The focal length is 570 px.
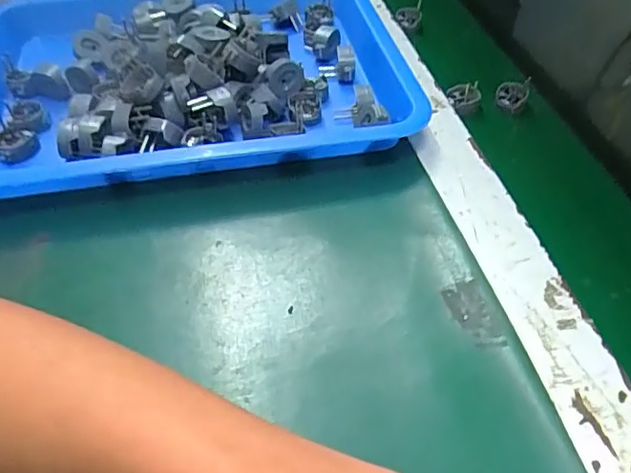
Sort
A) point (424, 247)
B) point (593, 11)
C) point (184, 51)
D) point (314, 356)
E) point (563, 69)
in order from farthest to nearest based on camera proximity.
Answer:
point (563, 69), point (593, 11), point (184, 51), point (424, 247), point (314, 356)

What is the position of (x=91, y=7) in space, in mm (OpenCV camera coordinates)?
(-202, -208, 527)

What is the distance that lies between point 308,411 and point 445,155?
0.739 ft

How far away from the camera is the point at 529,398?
27.3 cm

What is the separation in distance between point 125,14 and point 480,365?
42.9 cm

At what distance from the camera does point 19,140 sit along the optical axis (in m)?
0.414

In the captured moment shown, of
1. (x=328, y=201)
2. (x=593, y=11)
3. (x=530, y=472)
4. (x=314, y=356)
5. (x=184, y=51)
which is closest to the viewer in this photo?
(x=530, y=472)

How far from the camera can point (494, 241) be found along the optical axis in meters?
0.354

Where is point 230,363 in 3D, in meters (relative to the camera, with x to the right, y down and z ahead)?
(-0.044, 0.066, 0.298)

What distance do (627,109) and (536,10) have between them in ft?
0.973

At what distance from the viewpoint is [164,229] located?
0.367m

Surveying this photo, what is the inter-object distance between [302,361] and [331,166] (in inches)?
6.49

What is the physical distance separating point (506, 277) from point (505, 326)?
0.136 ft

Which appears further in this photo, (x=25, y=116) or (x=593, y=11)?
(x=593, y=11)

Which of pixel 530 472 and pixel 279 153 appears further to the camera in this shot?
pixel 279 153

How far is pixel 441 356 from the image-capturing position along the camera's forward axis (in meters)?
0.295

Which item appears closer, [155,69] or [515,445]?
[515,445]

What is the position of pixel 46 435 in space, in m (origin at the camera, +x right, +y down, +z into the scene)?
(-0.101, 0.075, 0.219)

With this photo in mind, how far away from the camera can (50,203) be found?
0.383 m

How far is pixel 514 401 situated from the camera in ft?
0.895

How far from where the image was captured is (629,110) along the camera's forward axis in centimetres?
115.5

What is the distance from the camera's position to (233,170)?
398 mm

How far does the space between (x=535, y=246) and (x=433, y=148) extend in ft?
0.371
